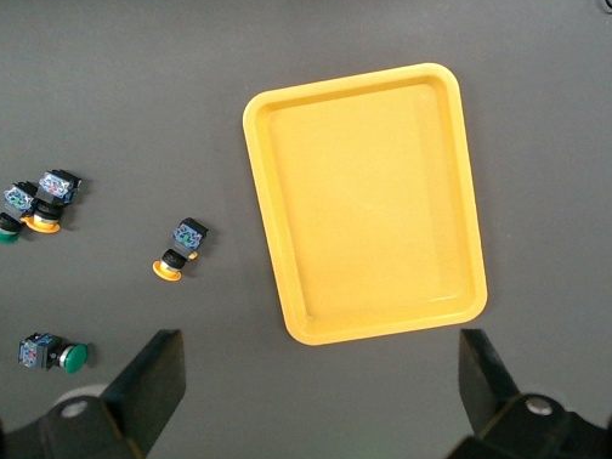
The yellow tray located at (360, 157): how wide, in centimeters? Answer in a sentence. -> In reality, the yellow tray located at (360, 157) is 26.4cm wide.
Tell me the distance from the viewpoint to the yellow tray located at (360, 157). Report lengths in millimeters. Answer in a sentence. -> The yellow tray located at (360, 157) appears at a camera distance of 605mm.
